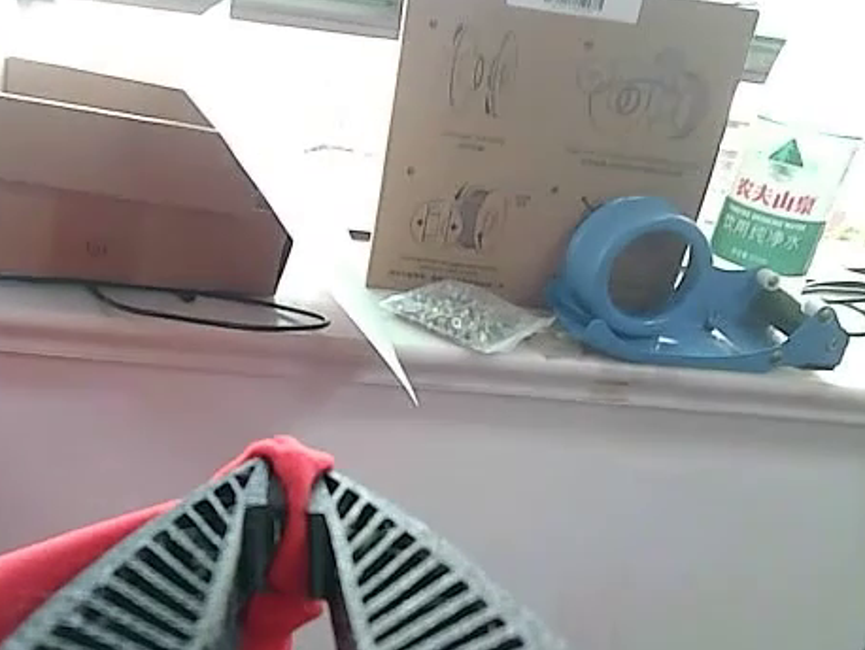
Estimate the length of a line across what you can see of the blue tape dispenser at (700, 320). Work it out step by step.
Physical size ≈ 13.1 cm
Opposite edges: (571, 237), (772, 367)
Apparent size = sqrt((772 - 571)^2 + (367 - 237)^2) = 239 px
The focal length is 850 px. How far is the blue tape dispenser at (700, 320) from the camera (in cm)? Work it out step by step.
Depth = focal length * physical size / apparent size = 850 * 13.1 / 239 = 46.6 cm
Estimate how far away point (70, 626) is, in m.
0.092
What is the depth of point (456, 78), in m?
0.447
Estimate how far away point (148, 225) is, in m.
0.427
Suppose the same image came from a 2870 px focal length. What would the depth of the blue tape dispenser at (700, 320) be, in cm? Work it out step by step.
Depth = focal length * physical size / apparent size = 2870 * 13.1 / 239 = 157.3 cm
